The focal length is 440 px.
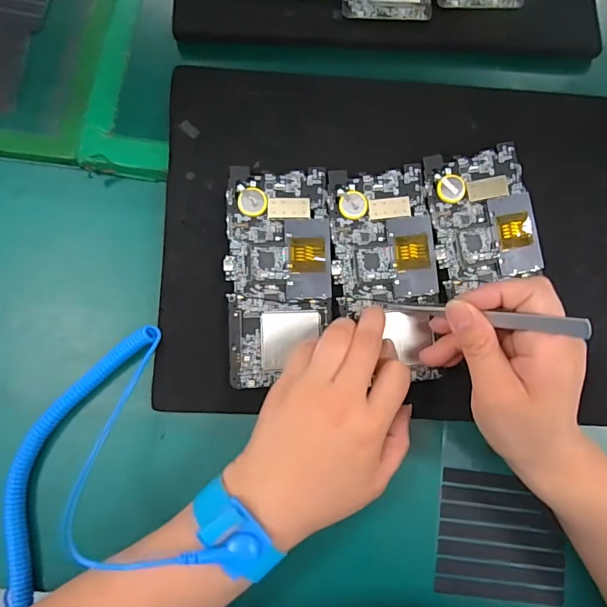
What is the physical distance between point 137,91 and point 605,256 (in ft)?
1.242

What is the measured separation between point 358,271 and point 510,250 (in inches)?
4.42

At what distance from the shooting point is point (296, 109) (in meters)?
0.320

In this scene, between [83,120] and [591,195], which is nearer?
[591,195]

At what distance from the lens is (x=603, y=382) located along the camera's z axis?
0.308 m

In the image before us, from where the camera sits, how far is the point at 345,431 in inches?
9.62

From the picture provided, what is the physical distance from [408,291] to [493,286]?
8.0 centimetres

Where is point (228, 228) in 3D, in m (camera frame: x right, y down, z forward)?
(-0.051, -0.053, 0.313)

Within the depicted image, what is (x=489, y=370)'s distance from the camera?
23.3 cm

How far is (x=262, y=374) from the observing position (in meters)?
0.311

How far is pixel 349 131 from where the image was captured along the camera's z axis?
323 mm

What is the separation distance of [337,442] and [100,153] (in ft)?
0.880

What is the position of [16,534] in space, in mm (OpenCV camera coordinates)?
(-187, 151, 303)

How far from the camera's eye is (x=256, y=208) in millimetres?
313

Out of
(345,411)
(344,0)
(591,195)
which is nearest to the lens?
(345,411)

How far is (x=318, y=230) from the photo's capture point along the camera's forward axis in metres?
0.314

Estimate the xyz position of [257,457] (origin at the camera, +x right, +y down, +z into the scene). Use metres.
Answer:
(-0.025, 0.088, 0.253)

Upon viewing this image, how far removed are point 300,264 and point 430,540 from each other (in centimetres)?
21.5

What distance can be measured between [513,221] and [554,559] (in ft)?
0.793

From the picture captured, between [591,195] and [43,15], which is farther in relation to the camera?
[43,15]

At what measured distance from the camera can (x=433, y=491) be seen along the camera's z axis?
1.002 feet

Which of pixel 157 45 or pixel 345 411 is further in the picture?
pixel 157 45

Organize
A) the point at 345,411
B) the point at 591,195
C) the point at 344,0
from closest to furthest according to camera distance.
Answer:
the point at 345,411 < the point at 591,195 < the point at 344,0
